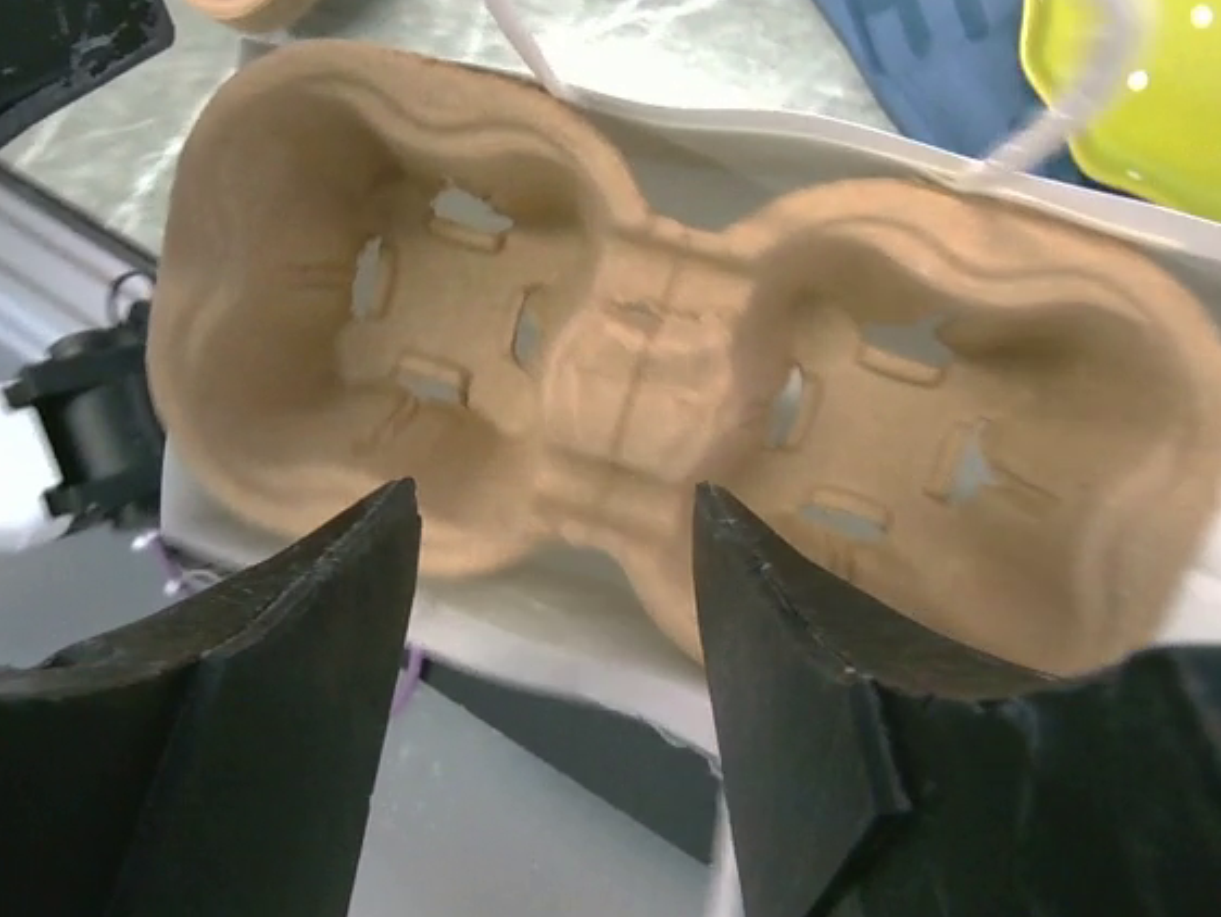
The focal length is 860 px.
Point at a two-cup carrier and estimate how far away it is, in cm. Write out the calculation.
Pixel: (674, 342)
Edges: (166, 253), (1208, 525)
Size in pixels = sqrt((1208 - 166)^2 + (525 - 253)^2) = 1077 px
Actual size: about 21.2 cm
Depth = focal length * actual size / size in pixels = 860 * 21.2 / 1077 = 16.9 cm
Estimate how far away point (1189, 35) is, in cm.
34.5
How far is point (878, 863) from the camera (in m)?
0.061
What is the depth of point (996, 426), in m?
0.195
